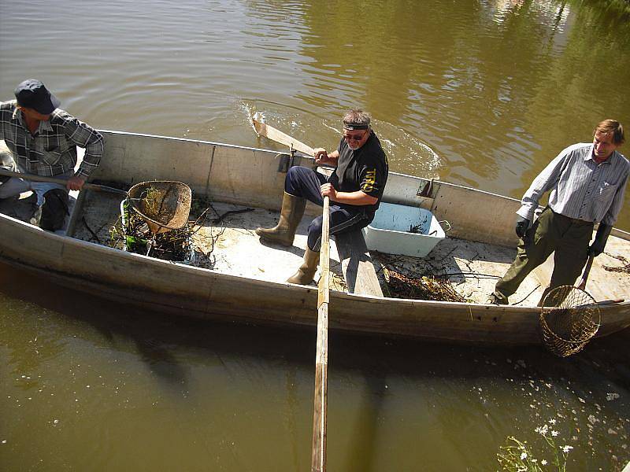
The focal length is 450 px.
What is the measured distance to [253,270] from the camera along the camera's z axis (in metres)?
4.59

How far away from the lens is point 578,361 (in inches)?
178

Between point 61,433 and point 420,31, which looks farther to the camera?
point 420,31

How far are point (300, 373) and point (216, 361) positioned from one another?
0.72m

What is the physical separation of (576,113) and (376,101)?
4608mm

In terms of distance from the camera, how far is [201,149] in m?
5.06

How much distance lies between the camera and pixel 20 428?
3.11 m

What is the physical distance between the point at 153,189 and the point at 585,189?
12.8 ft

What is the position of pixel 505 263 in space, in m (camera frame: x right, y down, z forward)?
(2.21, 0.32, 5.25)

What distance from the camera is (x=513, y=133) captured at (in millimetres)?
8844

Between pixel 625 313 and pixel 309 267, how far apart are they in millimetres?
3096

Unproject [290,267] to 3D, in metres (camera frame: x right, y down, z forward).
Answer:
(-0.25, 0.33, 4.67)

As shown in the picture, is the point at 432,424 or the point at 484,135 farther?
the point at 484,135

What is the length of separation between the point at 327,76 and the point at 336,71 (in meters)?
0.50

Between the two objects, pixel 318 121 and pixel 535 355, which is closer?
pixel 535 355

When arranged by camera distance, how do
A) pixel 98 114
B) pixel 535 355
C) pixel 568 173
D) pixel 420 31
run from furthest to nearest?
pixel 420 31 → pixel 98 114 → pixel 535 355 → pixel 568 173

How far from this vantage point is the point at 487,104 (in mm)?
9898

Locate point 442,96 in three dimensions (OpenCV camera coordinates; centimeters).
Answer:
(283, -310, 998)

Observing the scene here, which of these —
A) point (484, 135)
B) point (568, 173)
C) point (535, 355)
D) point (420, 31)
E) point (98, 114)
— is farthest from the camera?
point (420, 31)

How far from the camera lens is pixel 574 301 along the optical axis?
4.36 meters

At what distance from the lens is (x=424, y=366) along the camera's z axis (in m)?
4.17

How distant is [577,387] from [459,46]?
38.2 ft

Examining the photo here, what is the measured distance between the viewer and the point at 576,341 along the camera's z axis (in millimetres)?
4133
